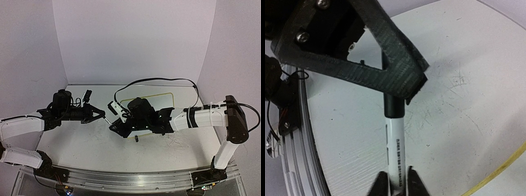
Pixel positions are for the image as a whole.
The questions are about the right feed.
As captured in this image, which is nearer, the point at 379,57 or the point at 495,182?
the point at 495,182

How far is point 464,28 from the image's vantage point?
406mm

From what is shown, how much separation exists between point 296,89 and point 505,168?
46.8 cm

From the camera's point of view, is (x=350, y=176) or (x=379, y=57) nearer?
(x=350, y=176)

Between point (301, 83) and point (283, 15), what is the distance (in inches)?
15.26

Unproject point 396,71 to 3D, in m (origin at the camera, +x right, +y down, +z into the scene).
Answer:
(0.000, -0.012, 0.070)

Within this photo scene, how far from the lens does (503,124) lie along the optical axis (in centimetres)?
24.4

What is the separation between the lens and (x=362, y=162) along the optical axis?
0.26 metres

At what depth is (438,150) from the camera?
0.819 ft

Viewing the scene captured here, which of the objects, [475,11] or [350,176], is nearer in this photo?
[350,176]

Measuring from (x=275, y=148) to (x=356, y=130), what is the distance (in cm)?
23.3

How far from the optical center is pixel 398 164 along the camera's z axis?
7.7 centimetres

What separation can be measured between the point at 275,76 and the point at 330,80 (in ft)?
0.48

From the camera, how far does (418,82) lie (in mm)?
70

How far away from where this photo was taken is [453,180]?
0.22 meters

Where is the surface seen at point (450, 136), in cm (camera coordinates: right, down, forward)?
(9.7, 6.7, 25.9)

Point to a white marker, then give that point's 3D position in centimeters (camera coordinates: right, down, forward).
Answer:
[394,144], at (0.0, 2.3, 7.6)

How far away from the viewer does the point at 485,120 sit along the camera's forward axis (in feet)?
0.85
